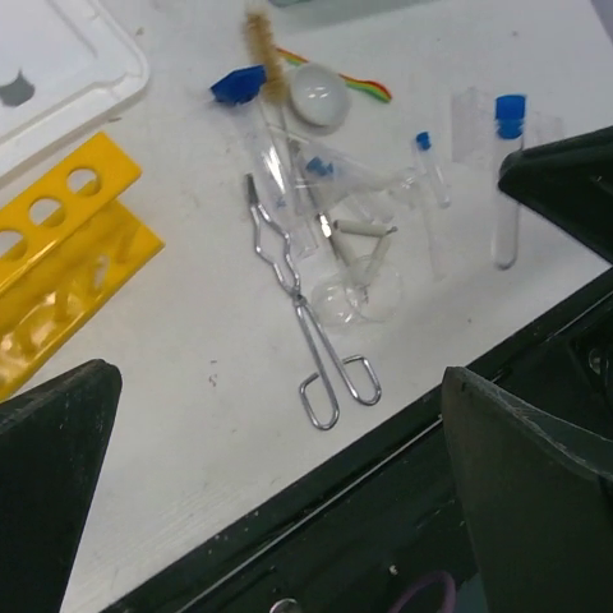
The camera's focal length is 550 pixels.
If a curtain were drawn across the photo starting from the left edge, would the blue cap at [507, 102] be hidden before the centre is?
no
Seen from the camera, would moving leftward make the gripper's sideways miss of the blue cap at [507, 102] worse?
yes
